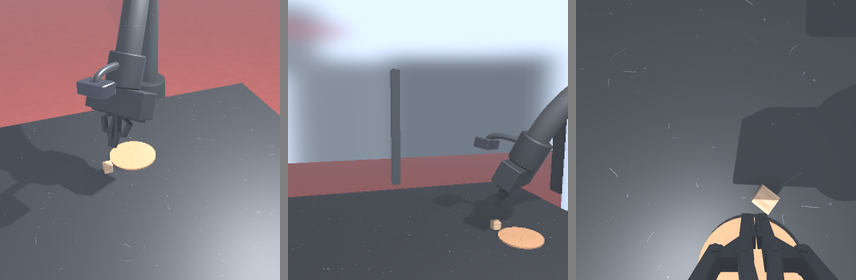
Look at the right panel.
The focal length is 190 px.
Q1. What's the range from the camera to the cube at [765, 199]?
A1. 16.9 centimeters

Q2. In this picture, how far from the camera is point [789, 38]?
A2. 20.6 centimeters

Q3. What's the z-distance of point [738, 161] from the camera?
A3. 19.7 centimeters

Q4. closer to camera: point [609, 220] or point [790, 202]?
A4. Point [790, 202]

Q5. camera to point [591, 27] distance pls
A5. 25.9 centimeters

Q6. How much distance separates the camera from point [754, 163]?
A6. 19.3 centimeters

